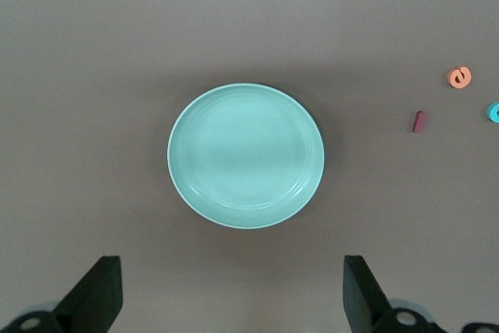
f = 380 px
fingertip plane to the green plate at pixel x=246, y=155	32.9 cm.
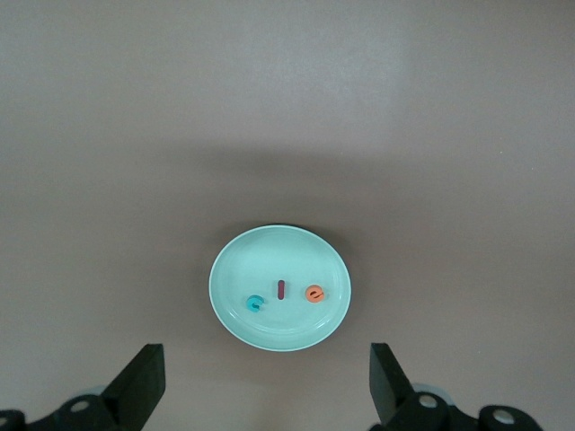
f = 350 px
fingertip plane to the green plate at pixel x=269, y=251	32.3 cm.
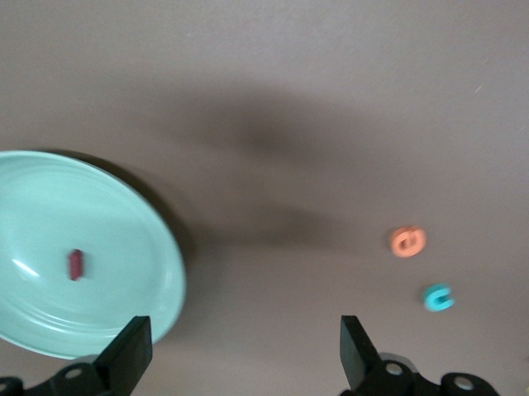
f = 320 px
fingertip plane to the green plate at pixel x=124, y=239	10.2 cm.
